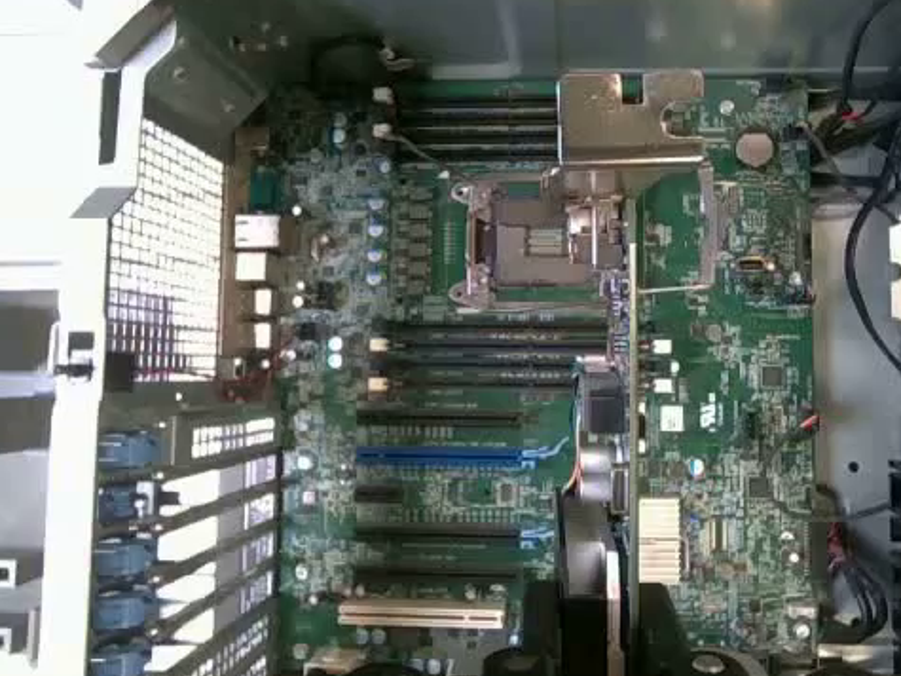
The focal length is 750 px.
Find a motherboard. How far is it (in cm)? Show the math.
Position in the image: (448, 361)
Edges: (273, 381), (810, 373)
Span in the image = sqrt((810 - 273)^2 + (381 - 373)^2) = 537 px
Actual span: about 28.8 cm
Depth = focal length * actual span / span in the image = 750 * 28.8 / 537 = 40.2 cm
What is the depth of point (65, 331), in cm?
26.1
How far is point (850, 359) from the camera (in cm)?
39.7
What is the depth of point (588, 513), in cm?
13.4
